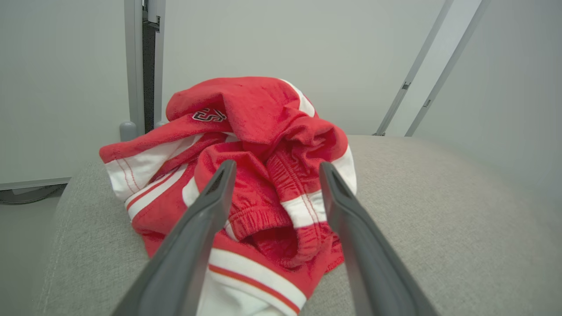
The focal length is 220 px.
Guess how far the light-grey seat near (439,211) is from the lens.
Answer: 31.1 centimeters.
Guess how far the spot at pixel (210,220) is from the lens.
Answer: 7.7 centimeters.
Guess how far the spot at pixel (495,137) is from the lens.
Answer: 69.2 centimeters.
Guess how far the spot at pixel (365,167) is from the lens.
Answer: 37.3 centimeters.
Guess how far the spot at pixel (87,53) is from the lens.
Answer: 42.7 centimeters.
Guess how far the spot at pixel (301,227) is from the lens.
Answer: 12.7 centimeters.
